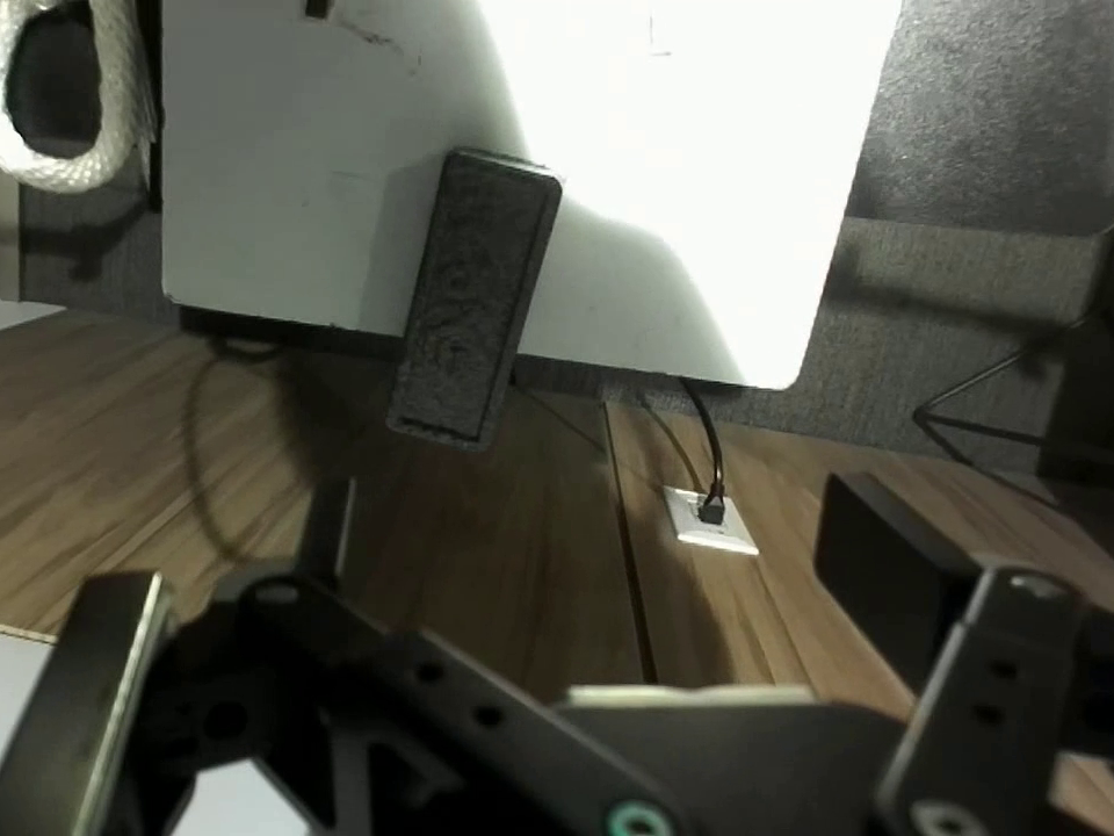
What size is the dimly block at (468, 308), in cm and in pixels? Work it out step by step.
Actual size ≈ 12.9 cm
Edges: (434, 440), (507, 159)
Apparent size = √((507 − 434)² + (440 − 159)²) = 290 px
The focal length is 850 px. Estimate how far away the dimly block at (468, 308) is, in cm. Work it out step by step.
Depth = focal length × actual size ÷ apparent size = 850 × 12.9 ÷ 290 = 37.8 cm
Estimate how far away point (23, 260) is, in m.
1.407
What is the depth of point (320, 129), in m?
0.376
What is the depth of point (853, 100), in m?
0.341
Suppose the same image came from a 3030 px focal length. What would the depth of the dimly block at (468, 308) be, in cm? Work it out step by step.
Depth = focal length × actual size ÷ apparent size = 3030 × 12.9 ÷ 290 = 134.8 cm
